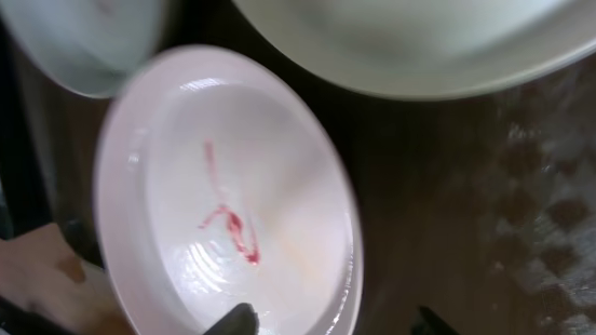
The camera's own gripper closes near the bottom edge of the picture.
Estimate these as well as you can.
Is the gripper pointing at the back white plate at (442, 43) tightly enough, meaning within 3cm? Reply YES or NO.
NO
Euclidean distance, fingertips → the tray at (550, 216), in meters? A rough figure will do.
0.09m
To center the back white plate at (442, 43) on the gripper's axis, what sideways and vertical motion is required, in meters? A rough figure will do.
right 0.04m; up 0.07m
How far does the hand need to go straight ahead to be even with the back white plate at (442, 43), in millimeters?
69mm
